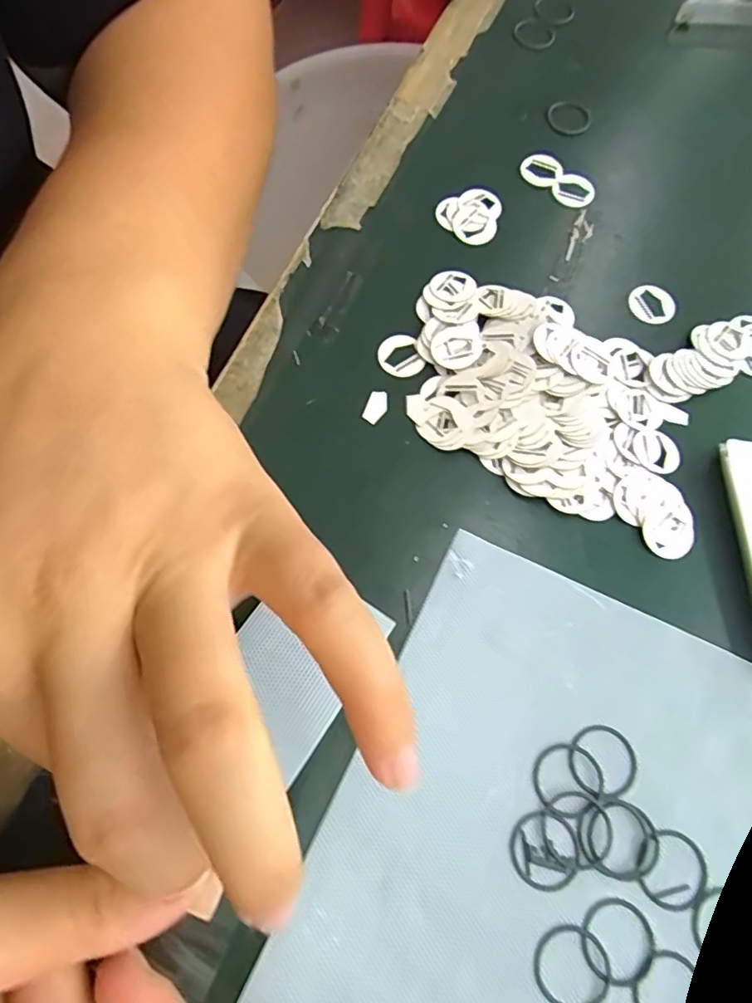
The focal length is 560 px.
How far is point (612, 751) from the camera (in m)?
0.17
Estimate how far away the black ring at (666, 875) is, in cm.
16.4
